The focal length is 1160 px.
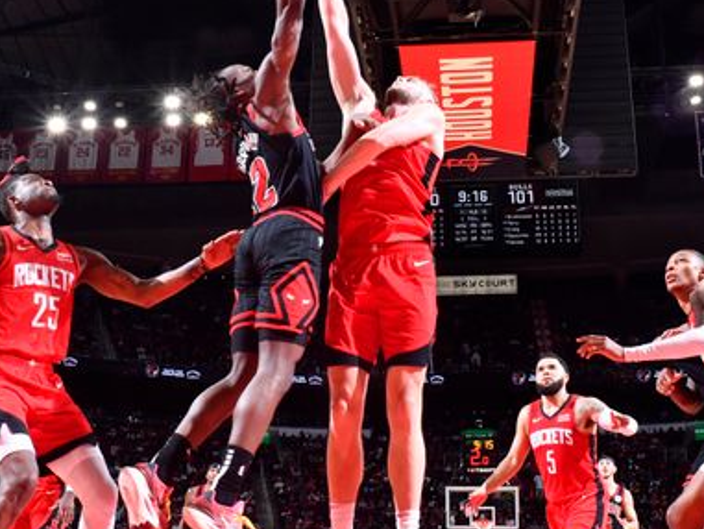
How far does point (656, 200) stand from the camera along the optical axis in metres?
29.3

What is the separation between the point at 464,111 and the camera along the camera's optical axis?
16.9 m

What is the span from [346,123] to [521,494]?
25113 mm

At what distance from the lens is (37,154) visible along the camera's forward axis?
2687 centimetres

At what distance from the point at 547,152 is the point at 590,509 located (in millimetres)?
10851

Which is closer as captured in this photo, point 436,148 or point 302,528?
point 436,148

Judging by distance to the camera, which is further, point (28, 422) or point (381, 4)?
point (381, 4)

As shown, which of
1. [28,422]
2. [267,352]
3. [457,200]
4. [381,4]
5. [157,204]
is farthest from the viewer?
[157,204]

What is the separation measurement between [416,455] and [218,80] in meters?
1.80

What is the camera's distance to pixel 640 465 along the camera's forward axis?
29.5 m

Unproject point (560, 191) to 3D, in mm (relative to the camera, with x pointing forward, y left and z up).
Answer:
(24097, -4348, 1526)

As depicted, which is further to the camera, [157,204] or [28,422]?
[157,204]

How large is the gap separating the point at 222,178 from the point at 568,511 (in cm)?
1846

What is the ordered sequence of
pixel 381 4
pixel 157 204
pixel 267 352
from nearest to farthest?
pixel 267 352 → pixel 381 4 → pixel 157 204

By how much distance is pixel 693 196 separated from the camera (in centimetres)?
2934

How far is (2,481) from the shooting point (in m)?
5.07

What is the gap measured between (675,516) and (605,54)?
50.5 ft

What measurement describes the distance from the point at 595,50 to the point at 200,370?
15067 mm

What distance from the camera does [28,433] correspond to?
17.7ft

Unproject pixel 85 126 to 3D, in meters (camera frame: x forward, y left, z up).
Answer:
(27.12, 6.28, 3.25)

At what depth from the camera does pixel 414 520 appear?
186 inches

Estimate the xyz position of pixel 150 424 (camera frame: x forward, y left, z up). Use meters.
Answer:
(30.62, 5.31, -4.20)

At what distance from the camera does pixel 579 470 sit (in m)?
8.74
